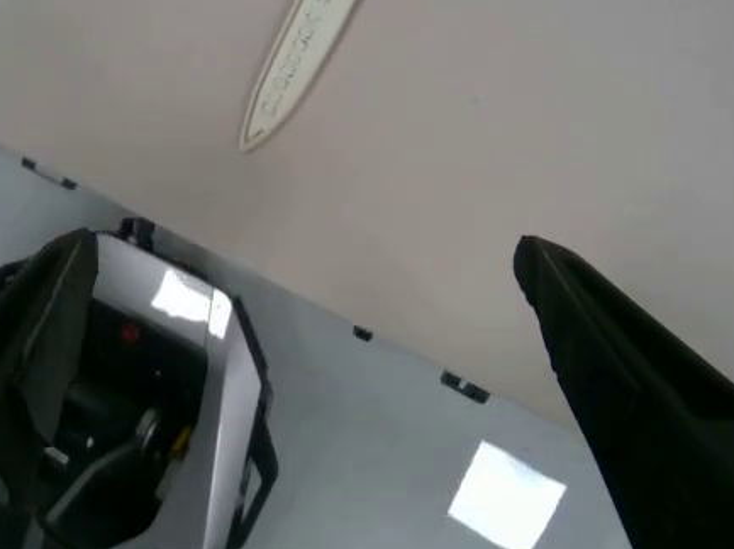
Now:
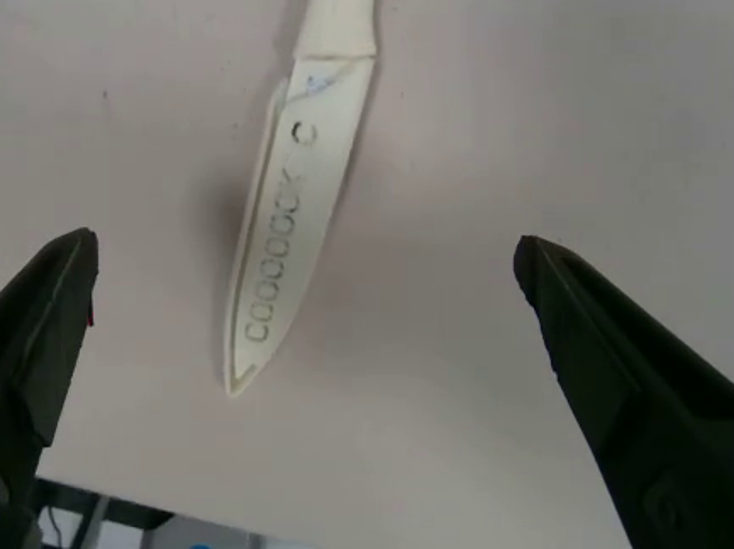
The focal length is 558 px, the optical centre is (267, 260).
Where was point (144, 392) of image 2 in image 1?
[187, 128]
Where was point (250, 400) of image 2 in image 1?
[252, 148]
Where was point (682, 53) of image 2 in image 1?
out of view
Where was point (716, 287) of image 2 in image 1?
[563, 131]
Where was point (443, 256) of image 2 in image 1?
[391, 79]
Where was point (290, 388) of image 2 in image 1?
[279, 144]
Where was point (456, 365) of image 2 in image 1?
[389, 150]
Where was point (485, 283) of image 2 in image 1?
[415, 101]
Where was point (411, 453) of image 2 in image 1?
[349, 205]
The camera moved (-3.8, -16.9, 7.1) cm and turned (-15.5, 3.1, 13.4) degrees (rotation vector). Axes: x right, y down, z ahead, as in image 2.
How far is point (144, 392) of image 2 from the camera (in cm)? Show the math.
Same point in image 1: (187, 128)
Lens distortion: small
Without the rotation = (187, 128) rotated by (15.5, -3.1, -13.4) degrees = (95, -18)
Parallax in y = -18 - 392 = -410 px
Pixels from centre = -18 - 260 = -278 px
Depth = (focal length × move down - pixels from centre × move ahead) / parallax = (558 × (-16.9) - (-278) × 7.1) / (-410) = (-9430.2 - (-1973.8)) / (-410) = -7456.4 / (-410) = 18.2 cm
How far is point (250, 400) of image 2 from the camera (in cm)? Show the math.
Same point in image 1: (252, 148)
Lens distortion: small
Without the rotation = (252, 148) rotated by (15.5, -3.1, -13.4) degrees = (172, -11)
Parallax in y = -11 - 400 = -411 px
Pixels from centre = -11 - 260 = -271 px
Depth = (focal length × move down - pixels from centre × move ahead) / parallax = (558 × (-16.9) - (-271) × 7.1) / (-411) = (-9430.2 - (-1924.1)) / (-411) = -7506.1 / (-411) = 18.3 cm
